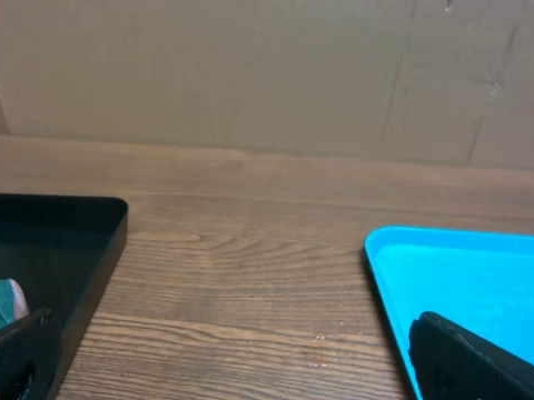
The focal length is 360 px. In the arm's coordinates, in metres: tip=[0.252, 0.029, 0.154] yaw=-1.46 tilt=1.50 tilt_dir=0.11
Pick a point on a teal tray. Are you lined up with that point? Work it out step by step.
Teal tray: pixel (503, 290)
Spot straight below the gripper: below the image
Error right in the image ≈ 0.258 m
Error up in the image ≈ 0.185 m
Image right, in the arm's axes = (cos(yaw), sin(yaw)) = (cos(-1.46), sin(-1.46)) = (0.111, -0.994)
Image up, in the arm's axes = (-sin(yaw), cos(yaw)) = (0.994, 0.111)
Move = error right * image right + error up * image up = 0.258 * (0.111, -0.994) + 0.185 * (0.994, 0.111) = (0.213, -0.236) m
Target = tip + move = (0.252, 0.029) + (0.213, -0.236) = (0.465, -0.207) m
Length of the move = sqrt(0.213^2 + (-0.236)^2) = 0.318 m
Lined up (within 0.02 m)? 0.318 >= 0.02, so no
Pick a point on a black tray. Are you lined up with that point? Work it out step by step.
Black tray: pixel (48, 240)
Spot straight below the gripper: below the image
Error right in the image ≈ -0.194 m
Error up in the image ≈ 0.245 m
Image right, in the arm's axes = (cos(yaw), sin(yaw)) = (cos(-1.46), sin(-1.46)) = (0.111, -0.994)
Image up, in the arm's axes = (-sin(yaw), cos(yaw)) = (0.994, 0.111)
Move = error right * image right + error up * image up = -0.194 * (0.111, -0.994) + 0.245 * (0.994, 0.111) = (0.222, 0.220) m
Target = tip + move = (0.252, 0.029) + (0.222, 0.220) = (0.474, 0.249) m
Length of the move = sqrt(0.222^2 + 0.220^2) = 0.313 m
Lined up (within 0.02 m)? 0.313 >= 0.02, so no
